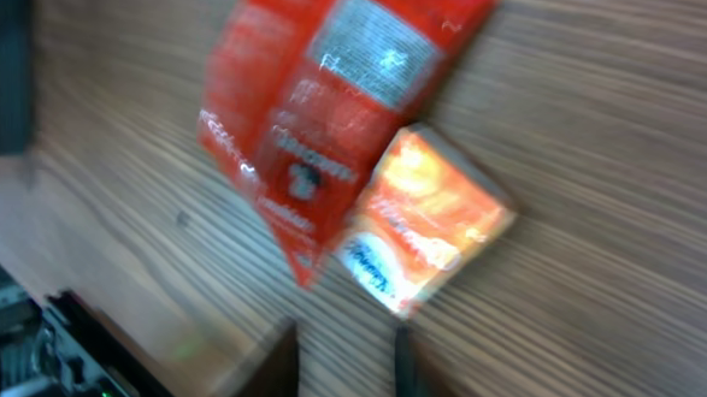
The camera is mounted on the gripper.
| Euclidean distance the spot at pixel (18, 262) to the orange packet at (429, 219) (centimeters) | 54 |
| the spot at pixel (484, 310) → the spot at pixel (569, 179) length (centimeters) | 7 |
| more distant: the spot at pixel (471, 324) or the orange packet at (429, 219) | spot at pixel (471, 324) |
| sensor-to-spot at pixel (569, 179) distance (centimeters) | 16 |
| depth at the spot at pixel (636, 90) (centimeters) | 14 |
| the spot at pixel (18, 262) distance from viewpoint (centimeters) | 46 |
